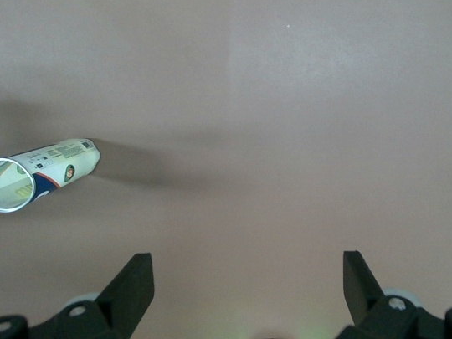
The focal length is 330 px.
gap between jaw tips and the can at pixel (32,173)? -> about 404 millimetres
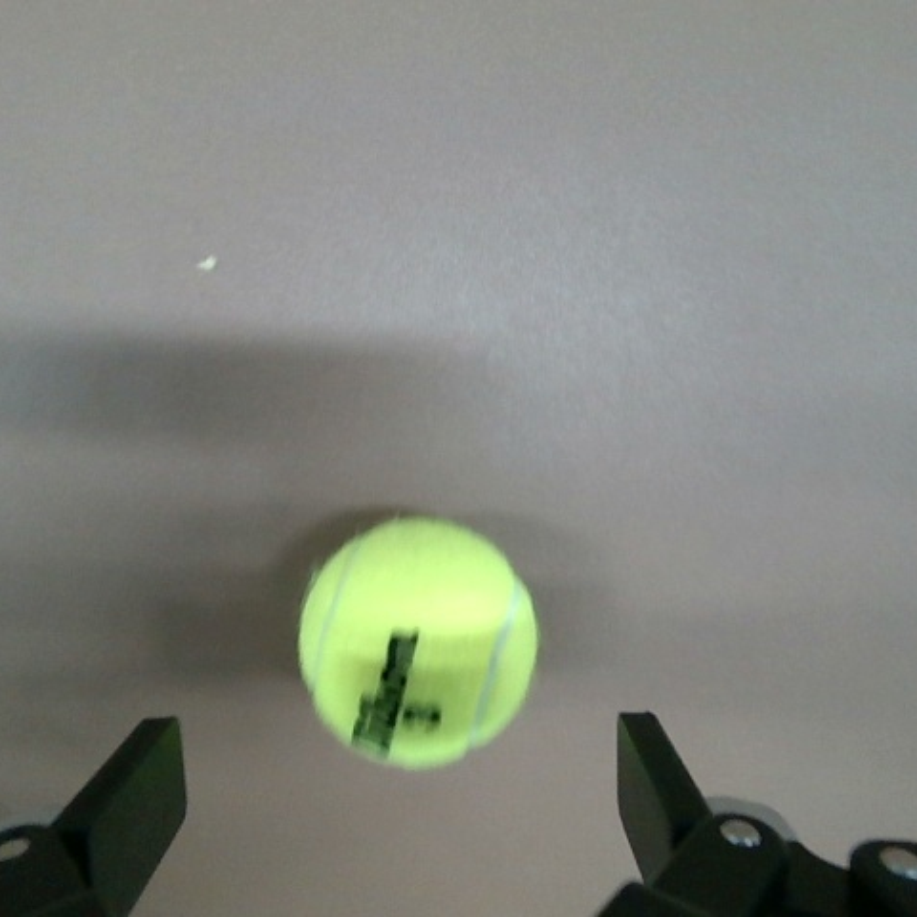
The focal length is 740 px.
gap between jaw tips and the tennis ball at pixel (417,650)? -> about 28 millimetres
